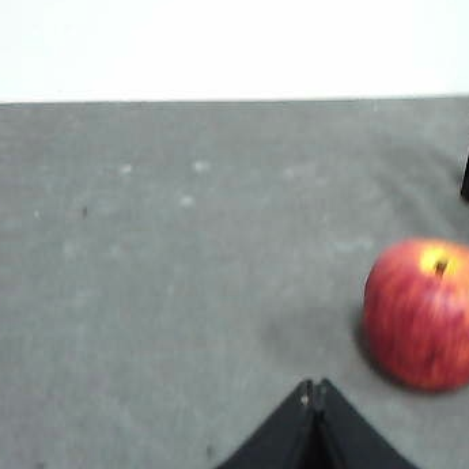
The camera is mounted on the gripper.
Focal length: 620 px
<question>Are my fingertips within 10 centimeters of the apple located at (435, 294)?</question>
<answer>No</answer>
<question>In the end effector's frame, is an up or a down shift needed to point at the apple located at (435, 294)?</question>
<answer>Down</answer>
